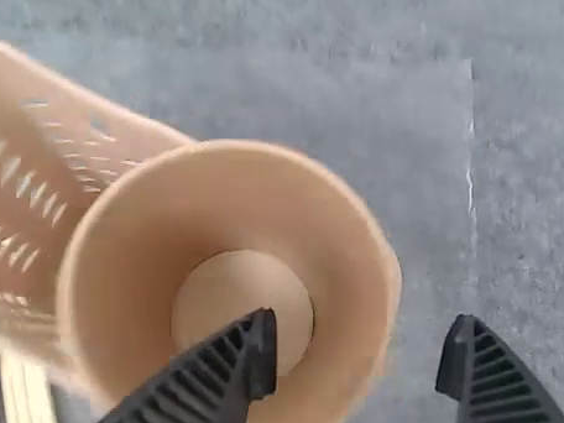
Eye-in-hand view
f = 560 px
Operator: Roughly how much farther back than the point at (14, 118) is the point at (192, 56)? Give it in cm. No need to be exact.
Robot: 16 cm
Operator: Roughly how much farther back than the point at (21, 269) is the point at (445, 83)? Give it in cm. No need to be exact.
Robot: 13 cm
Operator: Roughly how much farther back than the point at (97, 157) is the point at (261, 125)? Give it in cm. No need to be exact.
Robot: 12 cm
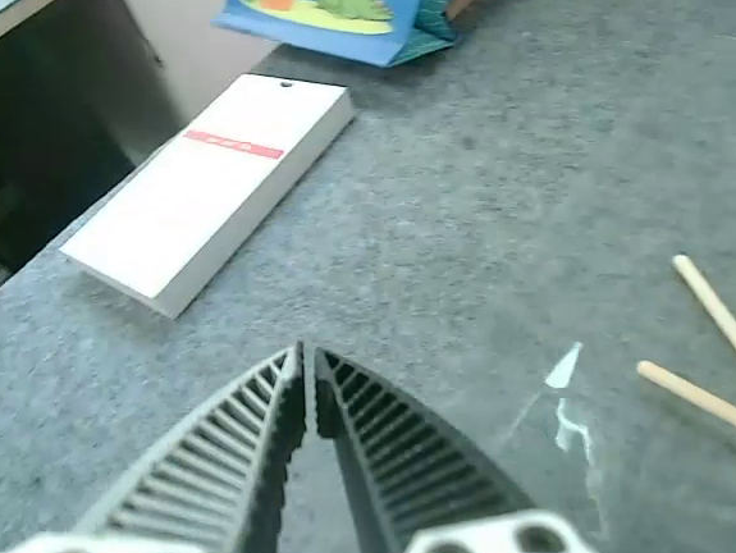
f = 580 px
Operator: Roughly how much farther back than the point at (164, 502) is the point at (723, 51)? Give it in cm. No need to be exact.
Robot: 25 cm
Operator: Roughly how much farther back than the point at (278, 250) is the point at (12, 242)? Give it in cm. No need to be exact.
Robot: 109 cm
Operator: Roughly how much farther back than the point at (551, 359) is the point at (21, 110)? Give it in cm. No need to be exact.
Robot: 89 cm
